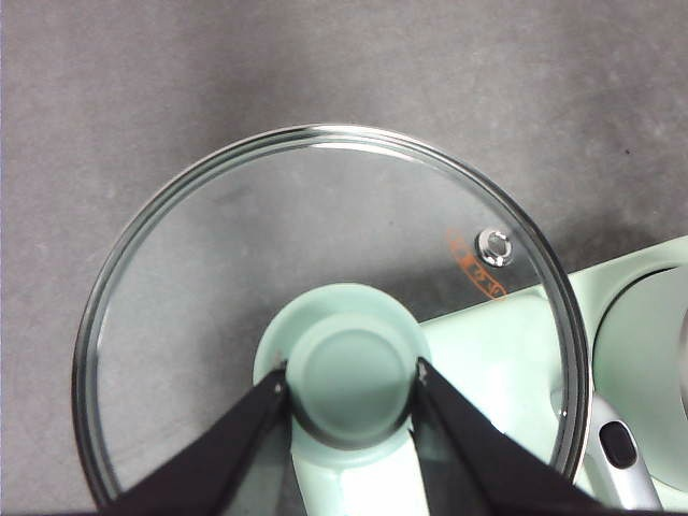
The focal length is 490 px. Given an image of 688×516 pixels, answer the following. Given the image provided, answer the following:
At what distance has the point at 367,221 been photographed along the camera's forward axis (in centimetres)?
38.6

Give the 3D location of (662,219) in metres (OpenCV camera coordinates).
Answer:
(0.269, -0.034, 0.425)

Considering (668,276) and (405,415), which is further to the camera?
(668,276)

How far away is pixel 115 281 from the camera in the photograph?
147mm

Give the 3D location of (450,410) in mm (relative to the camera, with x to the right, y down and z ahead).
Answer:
(19, 29, 93)

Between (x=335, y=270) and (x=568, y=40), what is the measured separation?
1.008 ft

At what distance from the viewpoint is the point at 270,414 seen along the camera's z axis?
9.4 centimetres

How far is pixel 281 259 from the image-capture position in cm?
37.6

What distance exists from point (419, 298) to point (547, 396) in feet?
0.383

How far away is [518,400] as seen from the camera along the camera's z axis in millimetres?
297

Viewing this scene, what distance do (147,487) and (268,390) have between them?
0.034 metres

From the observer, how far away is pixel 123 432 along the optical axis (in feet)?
1.144

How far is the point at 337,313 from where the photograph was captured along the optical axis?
0.117 metres

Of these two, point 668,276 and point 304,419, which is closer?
point 304,419

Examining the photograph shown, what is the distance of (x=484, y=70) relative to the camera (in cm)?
43.9

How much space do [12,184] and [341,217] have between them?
0.838ft

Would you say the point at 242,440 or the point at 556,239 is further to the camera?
the point at 556,239
